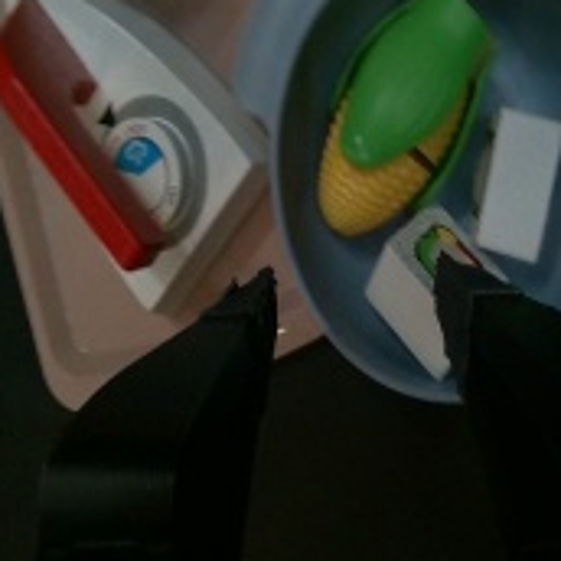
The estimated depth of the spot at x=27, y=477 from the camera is 29 centimetres.
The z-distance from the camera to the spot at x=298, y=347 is 24 centimetres.
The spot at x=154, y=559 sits 7 centimetres from the camera.
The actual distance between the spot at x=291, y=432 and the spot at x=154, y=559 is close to 19 centimetres.
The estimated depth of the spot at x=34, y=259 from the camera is 26 centimetres.
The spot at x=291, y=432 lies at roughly 26 centimetres from the camera.
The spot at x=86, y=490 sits 7 centimetres from the camera.
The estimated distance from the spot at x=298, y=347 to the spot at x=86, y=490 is 17 centimetres.
